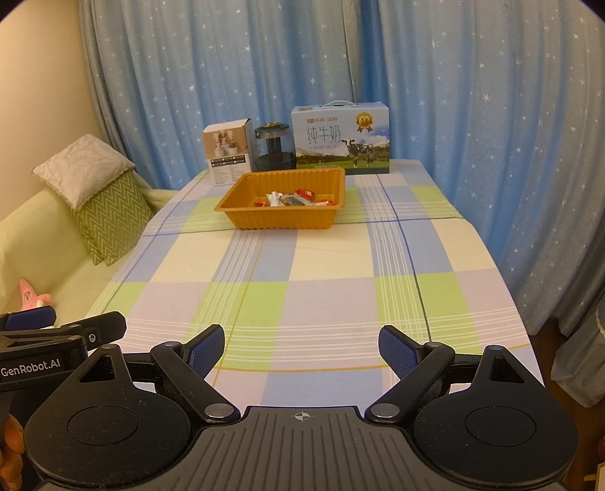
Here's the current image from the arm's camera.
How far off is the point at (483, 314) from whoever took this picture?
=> The camera is 0.368 m from the point at (483, 314).
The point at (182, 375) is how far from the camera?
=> About 0.070 m from the camera.
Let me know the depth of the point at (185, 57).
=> The camera is 0.917 m from the point at (185, 57).
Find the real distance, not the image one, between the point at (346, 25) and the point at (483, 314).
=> About 0.871 m apart.
